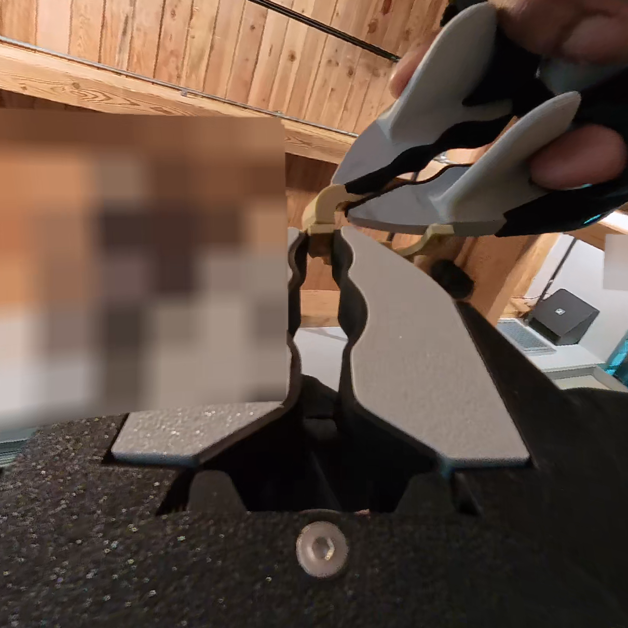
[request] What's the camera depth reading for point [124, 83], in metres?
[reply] 1.83 m.
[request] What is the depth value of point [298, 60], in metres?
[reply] 2.31 m.
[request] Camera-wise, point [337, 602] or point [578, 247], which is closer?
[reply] Point [337, 602].
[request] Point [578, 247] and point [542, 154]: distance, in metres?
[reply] 4.79 m.
